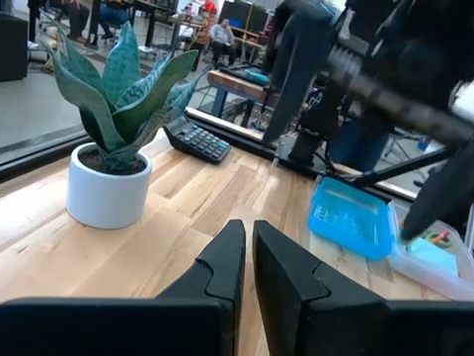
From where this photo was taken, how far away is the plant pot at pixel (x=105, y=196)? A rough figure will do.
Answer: About 37cm.
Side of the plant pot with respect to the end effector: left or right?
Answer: Left.
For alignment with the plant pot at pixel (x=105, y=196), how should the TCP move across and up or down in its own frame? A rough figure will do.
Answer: Left: 15cm, down: 9cm.
